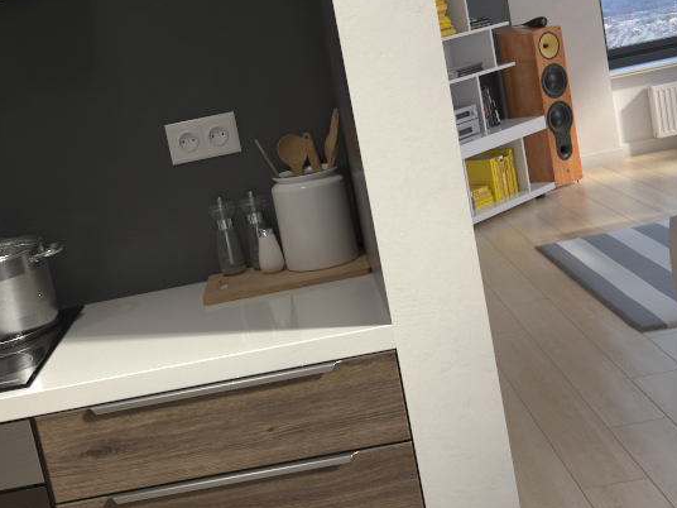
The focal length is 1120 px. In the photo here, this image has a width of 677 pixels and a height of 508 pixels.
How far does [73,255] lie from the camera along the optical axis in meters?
2.34

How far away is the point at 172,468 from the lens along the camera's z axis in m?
1.82

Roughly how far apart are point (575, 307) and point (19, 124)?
2.93m

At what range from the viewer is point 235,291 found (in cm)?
217

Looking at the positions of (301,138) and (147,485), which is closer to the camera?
(147,485)

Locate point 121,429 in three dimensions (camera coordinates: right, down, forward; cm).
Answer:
(-35, 28, 180)

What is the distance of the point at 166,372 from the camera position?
5.85 feet

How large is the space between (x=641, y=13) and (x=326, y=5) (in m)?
6.68

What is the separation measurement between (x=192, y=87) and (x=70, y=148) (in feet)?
0.94

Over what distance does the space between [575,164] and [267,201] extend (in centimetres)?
525

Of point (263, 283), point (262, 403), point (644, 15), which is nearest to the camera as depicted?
point (262, 403)

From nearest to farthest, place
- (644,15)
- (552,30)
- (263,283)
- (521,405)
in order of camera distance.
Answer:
(263,283), (521,405), (552,30), (644,15)

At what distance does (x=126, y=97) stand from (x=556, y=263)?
136 inches

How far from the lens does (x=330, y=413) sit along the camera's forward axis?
1.81 meters

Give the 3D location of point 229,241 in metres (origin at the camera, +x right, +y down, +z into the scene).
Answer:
(-0.23, -0.02, 2.30)

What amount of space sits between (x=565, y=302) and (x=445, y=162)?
10.3 ft

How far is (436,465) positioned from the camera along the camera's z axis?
72.4 inches

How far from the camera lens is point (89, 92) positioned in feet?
7.47

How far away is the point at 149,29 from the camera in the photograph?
89.0 inches

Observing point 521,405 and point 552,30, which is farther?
point 552,30

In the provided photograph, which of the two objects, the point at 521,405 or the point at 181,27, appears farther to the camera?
the point at 521,405

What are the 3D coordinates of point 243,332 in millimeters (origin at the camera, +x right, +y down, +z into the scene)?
(-163, 135, 1903)

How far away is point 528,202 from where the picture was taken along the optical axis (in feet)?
23.1
